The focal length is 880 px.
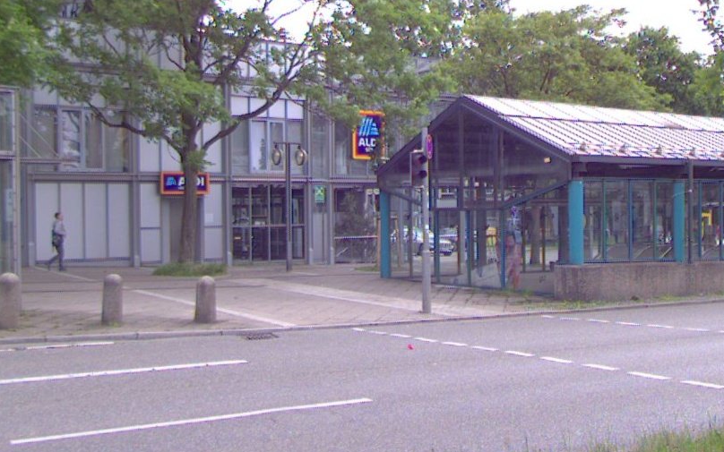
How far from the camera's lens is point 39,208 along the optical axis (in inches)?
1114

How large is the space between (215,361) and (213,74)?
17130 mm

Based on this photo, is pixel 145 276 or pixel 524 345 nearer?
pixel 524 345

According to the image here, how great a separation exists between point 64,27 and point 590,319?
21016 millimetres

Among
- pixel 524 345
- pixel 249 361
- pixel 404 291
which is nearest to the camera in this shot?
pixel 249 361

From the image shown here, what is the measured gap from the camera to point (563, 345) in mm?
10878

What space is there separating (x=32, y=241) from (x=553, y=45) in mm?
18186

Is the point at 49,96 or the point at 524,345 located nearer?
the point at 524,345

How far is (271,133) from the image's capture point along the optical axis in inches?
1300

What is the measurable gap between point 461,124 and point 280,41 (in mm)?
12038

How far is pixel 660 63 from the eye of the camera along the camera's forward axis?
63416 millimetres

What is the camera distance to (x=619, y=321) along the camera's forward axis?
13614mm

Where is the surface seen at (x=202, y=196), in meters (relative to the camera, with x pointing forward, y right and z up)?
(31.40, -5.57, 0.99)

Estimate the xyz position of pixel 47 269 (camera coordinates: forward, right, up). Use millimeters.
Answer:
(23534, -8192, -1112)

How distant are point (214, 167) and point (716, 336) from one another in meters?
22.5

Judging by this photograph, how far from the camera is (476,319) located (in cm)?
1418

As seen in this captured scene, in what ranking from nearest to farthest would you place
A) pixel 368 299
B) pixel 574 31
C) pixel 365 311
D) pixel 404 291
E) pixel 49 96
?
pixel 365 311 < pixel 368 299 < pixel 404 291 < pixel 49 96 < pixel 574 31

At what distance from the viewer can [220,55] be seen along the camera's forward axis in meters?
26.2

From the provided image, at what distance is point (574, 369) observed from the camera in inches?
355

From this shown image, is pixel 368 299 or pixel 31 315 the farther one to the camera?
pixel 368 299

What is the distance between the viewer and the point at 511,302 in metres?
16.9

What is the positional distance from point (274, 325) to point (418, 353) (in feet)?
13.9

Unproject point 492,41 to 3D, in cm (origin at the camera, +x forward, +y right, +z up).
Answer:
(3161, 471, 641)
